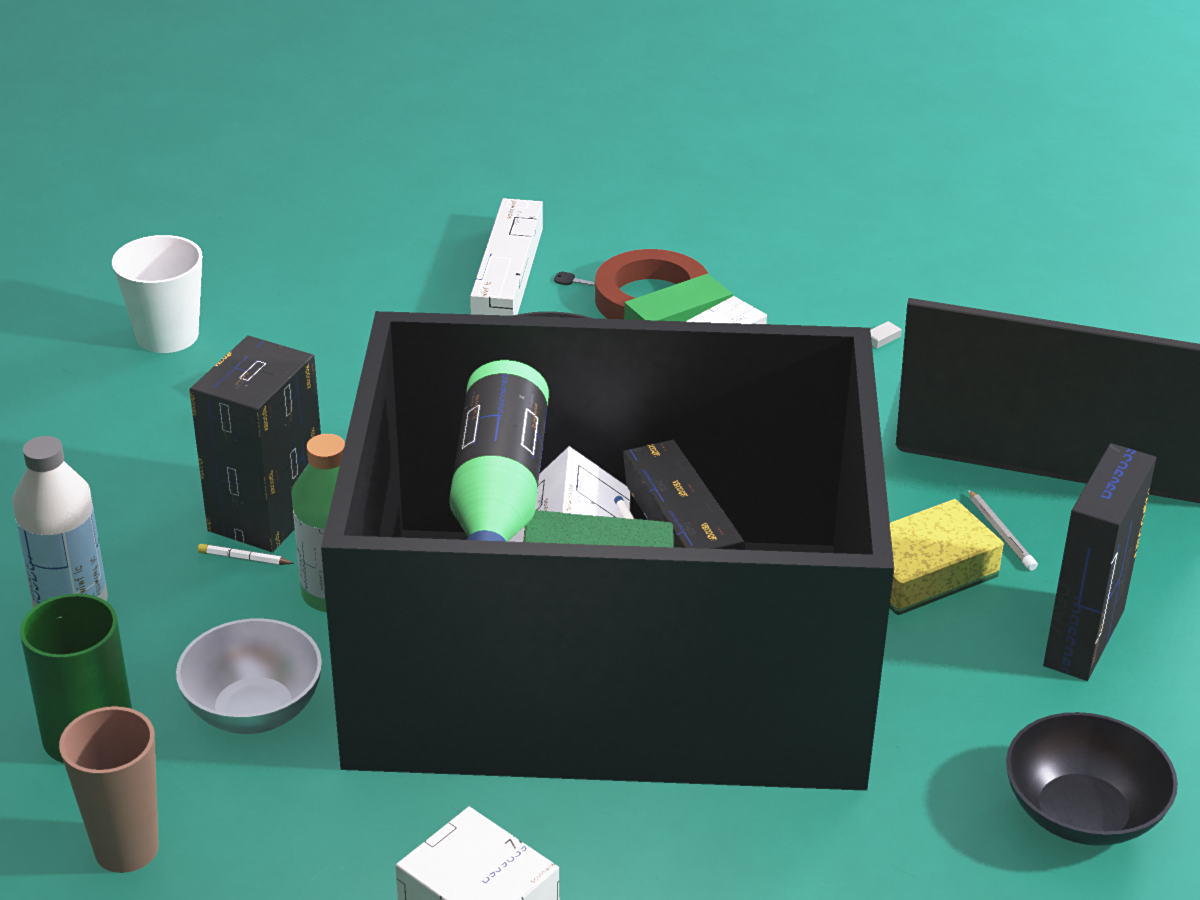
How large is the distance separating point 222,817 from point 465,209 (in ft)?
2.922

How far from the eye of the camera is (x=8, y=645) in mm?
1748

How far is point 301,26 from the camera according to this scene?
2.647 m

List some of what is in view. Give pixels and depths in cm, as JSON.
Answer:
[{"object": "laptop", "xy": [1047, 395], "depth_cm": 185.9}, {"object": "block", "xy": [884, 334], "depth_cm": 210.1}]

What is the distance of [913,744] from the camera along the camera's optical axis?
1668 mm

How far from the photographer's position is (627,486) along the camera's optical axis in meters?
1.782

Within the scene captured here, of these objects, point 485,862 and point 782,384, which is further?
point 782,384

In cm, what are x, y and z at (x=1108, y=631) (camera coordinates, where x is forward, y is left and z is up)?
(174.7, -41.2, -14.7)

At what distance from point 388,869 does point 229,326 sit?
2.406 feet

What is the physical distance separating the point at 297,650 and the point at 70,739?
236mm

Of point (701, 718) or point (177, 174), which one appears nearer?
point (701, 718)

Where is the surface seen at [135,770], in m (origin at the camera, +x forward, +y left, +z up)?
(1.493, 0.322, -0.222)

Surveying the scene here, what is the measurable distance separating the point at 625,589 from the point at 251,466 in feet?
1.383

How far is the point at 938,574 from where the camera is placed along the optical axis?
1783 mm

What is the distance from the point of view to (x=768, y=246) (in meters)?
2.249

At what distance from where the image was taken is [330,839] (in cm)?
158.4

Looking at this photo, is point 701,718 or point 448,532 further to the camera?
point 448,532

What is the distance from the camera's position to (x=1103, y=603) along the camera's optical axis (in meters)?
1.676
